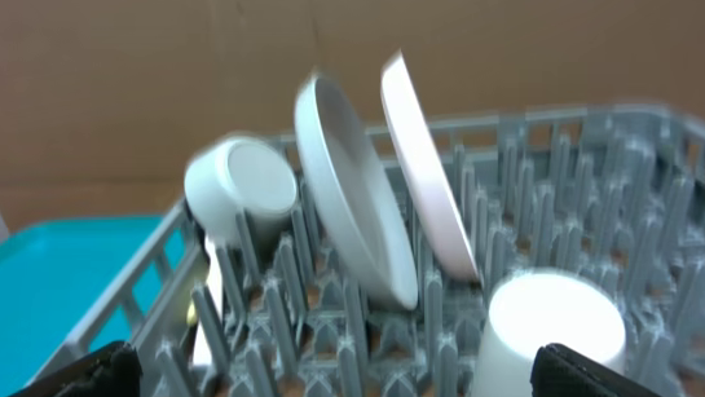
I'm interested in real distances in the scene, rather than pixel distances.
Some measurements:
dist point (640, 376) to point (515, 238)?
0.225 metres
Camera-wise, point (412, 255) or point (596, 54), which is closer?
Point (412, 255)
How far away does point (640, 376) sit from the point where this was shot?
0.215 metres
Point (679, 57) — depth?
0.514 metres
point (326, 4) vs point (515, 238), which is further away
Point (326, 4)
